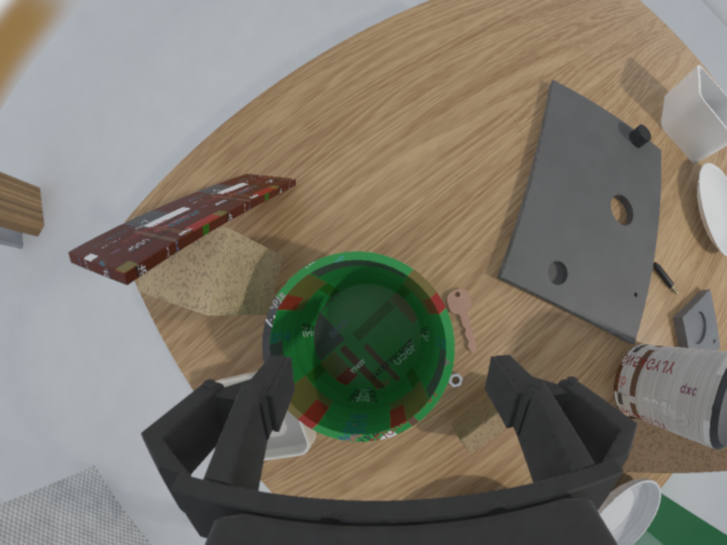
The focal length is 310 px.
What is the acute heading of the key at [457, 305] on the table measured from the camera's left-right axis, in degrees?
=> 74 degrees
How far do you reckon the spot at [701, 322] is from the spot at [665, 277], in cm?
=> 8.0 cm
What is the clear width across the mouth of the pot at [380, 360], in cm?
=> 9.3 cm
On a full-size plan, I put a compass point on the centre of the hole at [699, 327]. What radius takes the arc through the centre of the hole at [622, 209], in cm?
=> 15.9 cm
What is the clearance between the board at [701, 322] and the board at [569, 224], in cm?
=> 5.8 cm
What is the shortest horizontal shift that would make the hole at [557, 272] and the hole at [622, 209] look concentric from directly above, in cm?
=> 10.0 cm
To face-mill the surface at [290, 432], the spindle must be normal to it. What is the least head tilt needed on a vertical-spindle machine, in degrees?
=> 0 degrees
